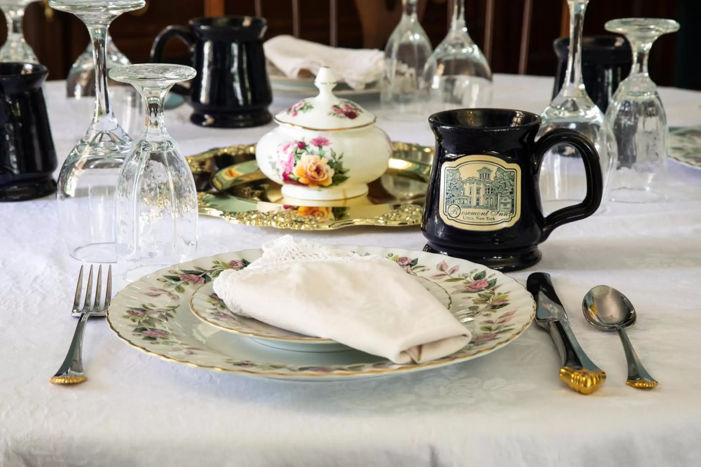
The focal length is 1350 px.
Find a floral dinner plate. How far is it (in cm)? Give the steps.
Position in the image: (240, 354)
Opposite edges: (111, 326), (531, 312)
Apparent size = sqrt((531 - 111)^2 + (326 - 312)^2) = 420 px
Actual size ≈ 25.9 cm
Distance = focal length * actual size / apparent size = 1350 * 25.9 / 420 = 83.2 cm
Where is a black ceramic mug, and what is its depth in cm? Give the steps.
Position in the image: (497, 187)
Opposite edges: (435, 251), (554, 129)
Apparent size = sqrt((554 - 435)^2 + (251 - 129)^2) = 170 px
Actual size ≈ 12.1 cm
Distance = focal length * actual size / apparent size = 1350 * 12.1 / 170 = 96.1 cm
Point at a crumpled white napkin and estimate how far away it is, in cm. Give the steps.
Position in the image: (342, 300)
Opposite edges: (224, 271), (468, 336)
Apparent size = sqrt((468 - 224)^2 + (336 - 271)^2) = 253 px
Actual size ≈ 15.2 cm
Distance = focal length * actual size / apparent size = 1350 * 15.2 / 253 = 81.1 cm
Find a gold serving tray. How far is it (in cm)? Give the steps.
Position in the image: (273, 209)
Opposite edges: (198, 188), (425, 195)
Apparent size = sqrt((425 - 198)^2 + (195 - 188)^2) = 227 px
Actual size ≈ 19.3 cm
Distance = focal length * actual size / apparent size = 1350 * 19.3 / 227 = 114.8 cm
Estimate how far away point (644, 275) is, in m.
0.967
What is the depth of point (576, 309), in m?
0.895
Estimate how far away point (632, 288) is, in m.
0.940
